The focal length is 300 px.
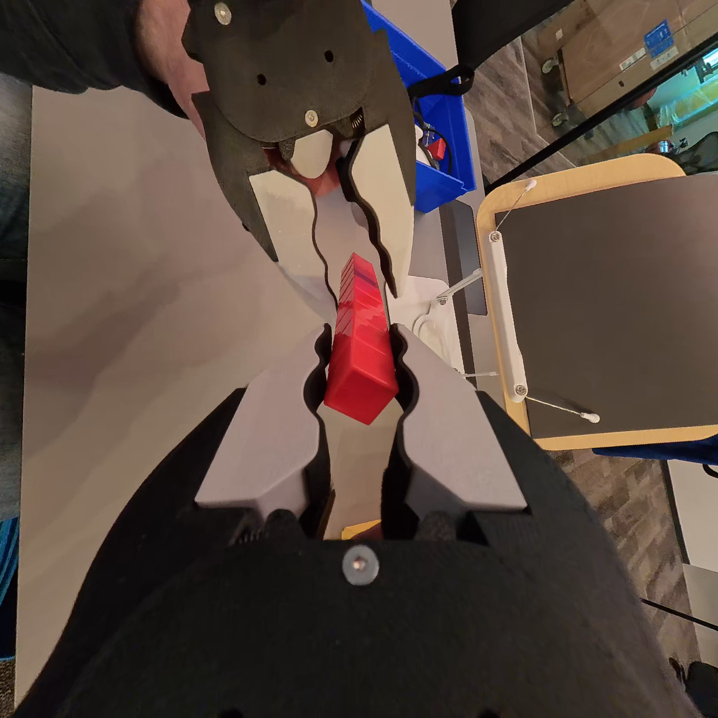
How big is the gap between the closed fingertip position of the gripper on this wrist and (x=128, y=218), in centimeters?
31.3

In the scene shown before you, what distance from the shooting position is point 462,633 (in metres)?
0.043

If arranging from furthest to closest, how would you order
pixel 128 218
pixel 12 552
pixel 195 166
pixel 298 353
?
pixel 12 552 > pixel 195 166 > pixel 128 218 > pixel 298 353

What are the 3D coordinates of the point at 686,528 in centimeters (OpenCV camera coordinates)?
(358.9, 185.7, 330.6)

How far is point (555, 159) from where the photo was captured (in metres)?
2.993

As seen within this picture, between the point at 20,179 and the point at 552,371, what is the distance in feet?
1.968

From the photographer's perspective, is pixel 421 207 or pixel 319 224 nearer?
pixel 319 224

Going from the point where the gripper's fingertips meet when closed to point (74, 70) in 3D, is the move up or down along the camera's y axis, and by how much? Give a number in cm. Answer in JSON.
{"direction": "up", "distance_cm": 14.6}

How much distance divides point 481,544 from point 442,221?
2.168 feet

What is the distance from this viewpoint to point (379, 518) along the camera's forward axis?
0.426 meters

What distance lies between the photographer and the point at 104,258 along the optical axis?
293mm

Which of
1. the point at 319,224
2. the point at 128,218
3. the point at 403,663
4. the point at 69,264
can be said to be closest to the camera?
the point at 403,663

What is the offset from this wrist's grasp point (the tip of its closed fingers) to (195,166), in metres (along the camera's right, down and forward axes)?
(-0.193, -0.211, 0.202)

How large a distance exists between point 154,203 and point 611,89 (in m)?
4.105

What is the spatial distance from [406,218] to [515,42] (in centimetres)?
417.3

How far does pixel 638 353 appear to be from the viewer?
35.0 cm

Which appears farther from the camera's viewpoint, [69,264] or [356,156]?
[69,264]

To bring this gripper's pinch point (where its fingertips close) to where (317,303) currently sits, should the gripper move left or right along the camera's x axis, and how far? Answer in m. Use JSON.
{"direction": "left", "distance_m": 0.026}

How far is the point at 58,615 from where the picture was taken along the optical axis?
0.794 ft

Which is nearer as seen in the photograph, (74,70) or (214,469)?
(214,469)

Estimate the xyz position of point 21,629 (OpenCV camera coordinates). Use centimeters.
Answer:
(-25.8, 20.7, 23.0)

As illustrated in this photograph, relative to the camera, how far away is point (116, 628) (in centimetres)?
4.6

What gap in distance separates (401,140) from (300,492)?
0.552 ft

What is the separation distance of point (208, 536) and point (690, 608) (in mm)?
5685

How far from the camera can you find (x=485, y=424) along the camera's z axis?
8.2cm

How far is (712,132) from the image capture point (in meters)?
3.700

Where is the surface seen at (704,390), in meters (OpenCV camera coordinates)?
(0.389, 0.035, 0.339)
